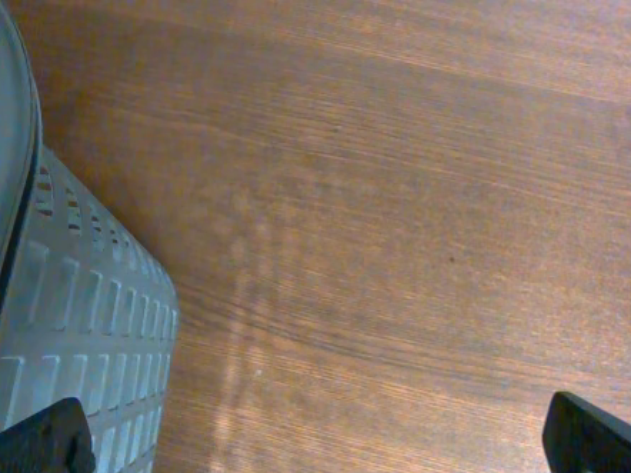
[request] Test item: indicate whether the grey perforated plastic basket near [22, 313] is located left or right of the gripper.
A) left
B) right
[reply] A
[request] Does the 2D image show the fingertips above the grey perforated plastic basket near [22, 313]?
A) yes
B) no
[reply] B
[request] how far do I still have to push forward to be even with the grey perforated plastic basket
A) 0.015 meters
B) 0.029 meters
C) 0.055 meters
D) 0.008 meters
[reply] C
